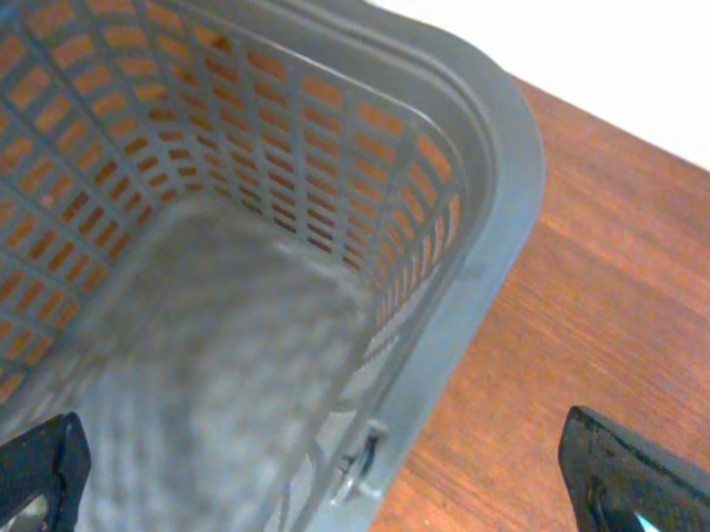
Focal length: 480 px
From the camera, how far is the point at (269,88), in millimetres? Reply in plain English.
Seen from the camera, the point at (269,88) lies at a depth of 287 mm.
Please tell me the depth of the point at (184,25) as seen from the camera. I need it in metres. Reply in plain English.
The camera is separated from the point at (184,25) by 0.281 m.
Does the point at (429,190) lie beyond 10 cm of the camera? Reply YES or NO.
YES
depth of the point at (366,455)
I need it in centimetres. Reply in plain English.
The point at (366,455) has a depth from the camera of 15.1 cm.
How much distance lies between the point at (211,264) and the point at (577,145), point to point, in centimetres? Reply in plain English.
A straight line from the point at (211,264) to the point at (577,145) would be 40.1 cm long.
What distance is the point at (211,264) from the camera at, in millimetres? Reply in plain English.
The z-distance from the camera to the point at (211,264) is 441 mm.
